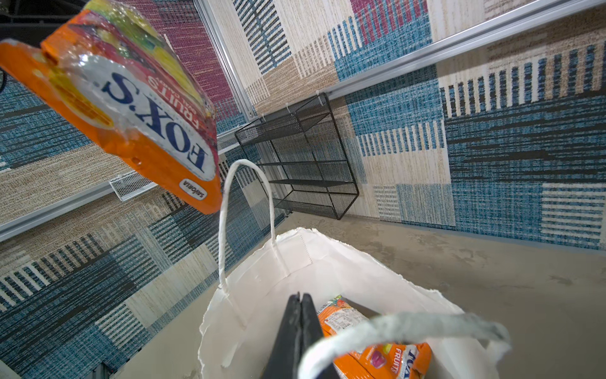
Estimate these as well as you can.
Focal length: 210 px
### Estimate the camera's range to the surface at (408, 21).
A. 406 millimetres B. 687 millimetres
A

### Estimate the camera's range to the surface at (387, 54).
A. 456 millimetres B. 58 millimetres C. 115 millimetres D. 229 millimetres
A

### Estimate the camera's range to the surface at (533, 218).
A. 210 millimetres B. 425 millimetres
B

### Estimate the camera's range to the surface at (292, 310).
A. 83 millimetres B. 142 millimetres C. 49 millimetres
A

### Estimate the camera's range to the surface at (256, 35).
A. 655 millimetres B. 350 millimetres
A

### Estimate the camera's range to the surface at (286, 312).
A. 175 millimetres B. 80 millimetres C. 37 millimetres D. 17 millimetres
B

